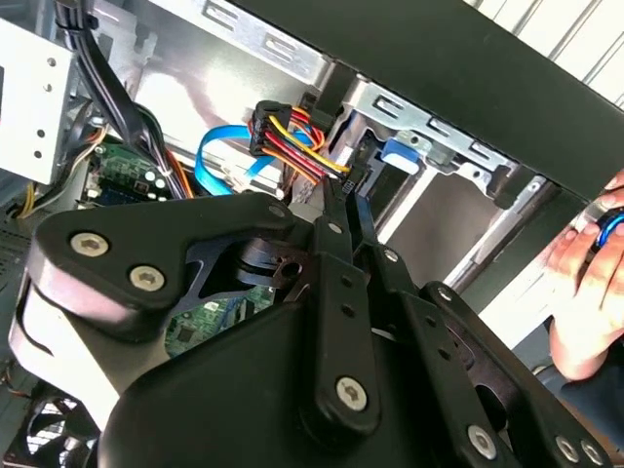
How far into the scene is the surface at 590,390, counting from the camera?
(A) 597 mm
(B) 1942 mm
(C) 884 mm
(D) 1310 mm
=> A
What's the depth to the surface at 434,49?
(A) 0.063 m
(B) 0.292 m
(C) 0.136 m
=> C
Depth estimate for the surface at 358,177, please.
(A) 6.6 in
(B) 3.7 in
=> A
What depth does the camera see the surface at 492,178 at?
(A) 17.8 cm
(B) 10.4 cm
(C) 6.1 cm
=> A
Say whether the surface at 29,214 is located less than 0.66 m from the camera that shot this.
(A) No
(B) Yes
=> B
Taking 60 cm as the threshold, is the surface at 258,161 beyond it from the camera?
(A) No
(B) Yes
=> A
